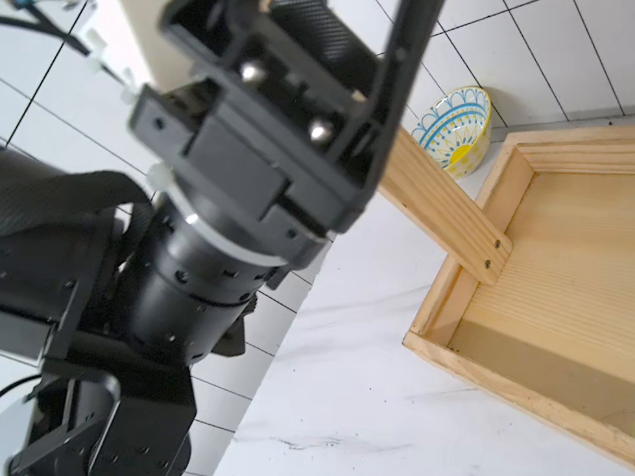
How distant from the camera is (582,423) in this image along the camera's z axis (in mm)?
285

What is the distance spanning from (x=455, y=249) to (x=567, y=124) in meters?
0.218

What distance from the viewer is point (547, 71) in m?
0.473

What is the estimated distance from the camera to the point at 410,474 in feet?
1.356

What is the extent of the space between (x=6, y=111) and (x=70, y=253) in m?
0.476

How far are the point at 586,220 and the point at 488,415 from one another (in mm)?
192

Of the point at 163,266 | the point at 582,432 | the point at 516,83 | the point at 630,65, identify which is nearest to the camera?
the point at 163,266

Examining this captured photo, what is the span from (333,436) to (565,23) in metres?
0.465

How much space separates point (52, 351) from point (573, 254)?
41.5cm

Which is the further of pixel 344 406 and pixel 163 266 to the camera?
pixel 344 406

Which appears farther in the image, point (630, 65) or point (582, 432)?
point (630, 65)

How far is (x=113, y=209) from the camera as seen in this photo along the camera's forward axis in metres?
0.166

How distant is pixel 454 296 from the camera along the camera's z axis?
44.4cm

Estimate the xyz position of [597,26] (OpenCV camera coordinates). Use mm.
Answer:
(243, -168, 405)

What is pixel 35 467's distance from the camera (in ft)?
0.601

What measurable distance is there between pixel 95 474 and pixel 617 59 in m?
0.506

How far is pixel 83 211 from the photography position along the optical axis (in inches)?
6.16

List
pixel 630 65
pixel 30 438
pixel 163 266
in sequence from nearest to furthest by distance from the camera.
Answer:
pixel 163 266 < pixel 30 438 < pixel 630 65

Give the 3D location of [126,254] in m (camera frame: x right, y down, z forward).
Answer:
(-0.078, 0.007, 0.178)

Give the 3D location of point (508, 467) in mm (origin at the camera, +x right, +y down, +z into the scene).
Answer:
(163, 183, 352)

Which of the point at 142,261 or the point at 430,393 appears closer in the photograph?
the point at 142,261

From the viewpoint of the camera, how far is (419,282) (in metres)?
0.536

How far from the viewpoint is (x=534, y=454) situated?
34.3 cm
